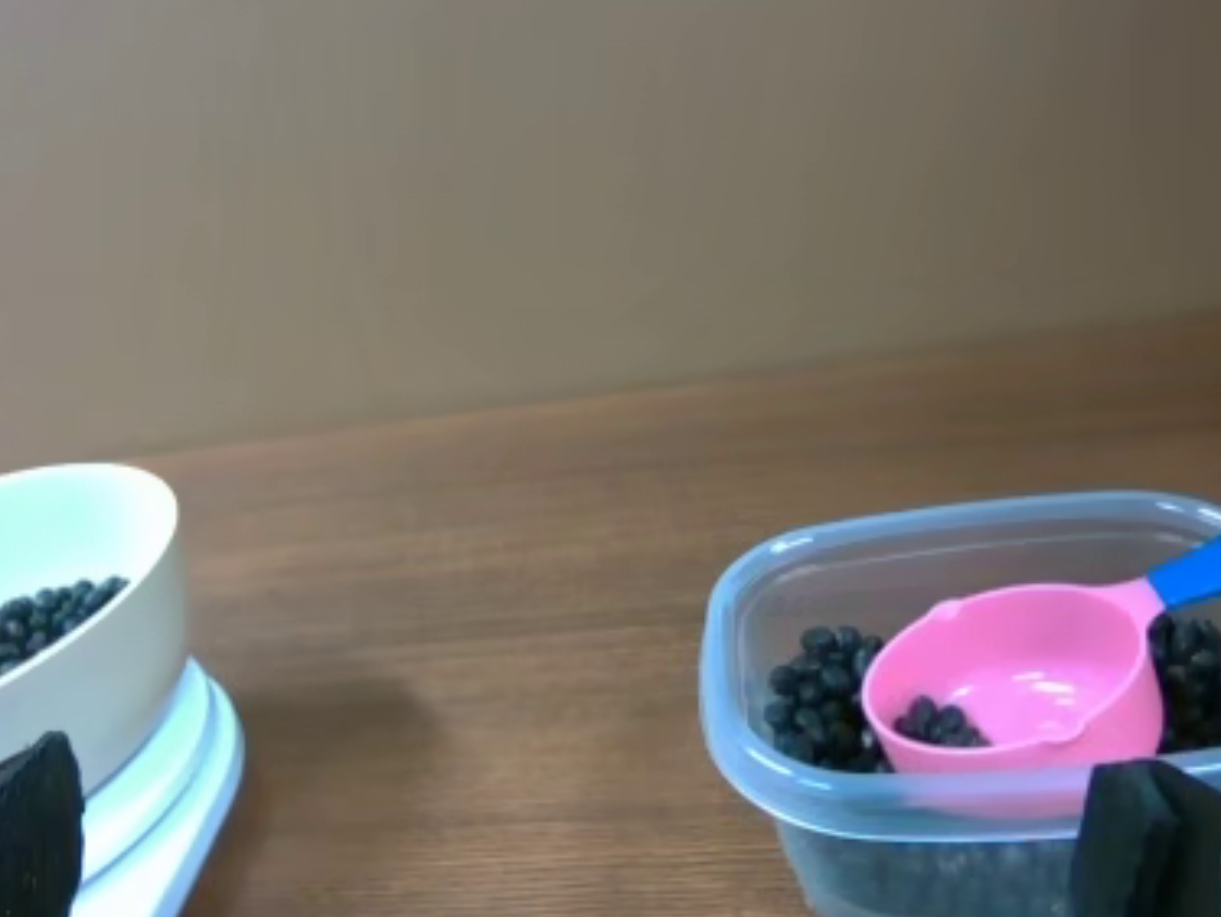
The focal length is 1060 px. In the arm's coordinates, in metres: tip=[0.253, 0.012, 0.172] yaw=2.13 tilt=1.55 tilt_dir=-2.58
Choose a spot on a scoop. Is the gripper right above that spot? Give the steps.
Scoop: at (1023, 651)
Where the gripper would land: below the picture
Gap right in the picture ≈ 0.095 m
Gap up in the picture ≈ 0.163 m
Picture right, in the arm's axes = (cos(yaw), sin(yaw)) = (cos(2.13), sin(2.13)) = (-0.531, 0.848)
Picture up, in the arm's axes = (-sin(yaw), cos(yaw)) = (-0.848, -0.531)
Move = gap right × picture right + gap up × picture up = 0.095 × (-0.531, 0.848) + 0.163 × (-0.848, -0.531) = (-0.189, -0.006) m
Goal = tip + move = (0.253, 0.012) + (-0.189, -0.006) = (0.064, 0.006) m
Distance to move = √((-0.189)² + (-0.006)²) = 0.189 m
Lined up (within 0.02 m)? 0.189 ≥ 0.02, so no
